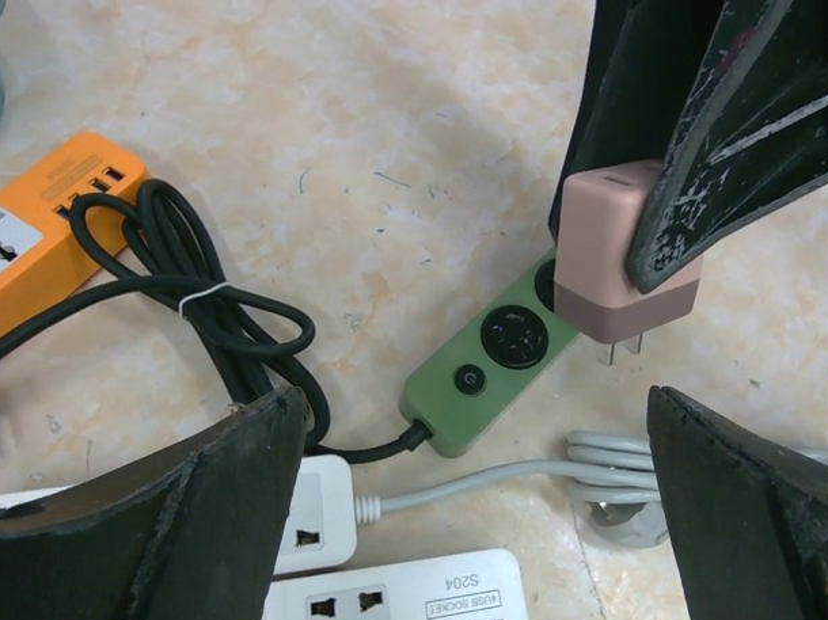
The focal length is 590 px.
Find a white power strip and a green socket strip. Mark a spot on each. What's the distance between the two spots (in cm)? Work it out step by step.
White power strip: pixel (435, 604), depth ≈ 25.1 cm
Green socket strip: pixel (479, 372), depth ≈ 30.0 cm
Difference in the image plane ≈ 9.8 cm
Depth difference = 30.0 - 25.1 = 4.9 cm
Distance = √(difference in the image plane² + depth difference²) = √(9.8² + 4.9²) = 11.0 cm
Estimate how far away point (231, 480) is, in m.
0.10
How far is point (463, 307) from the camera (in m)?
0.35
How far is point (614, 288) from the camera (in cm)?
15.9
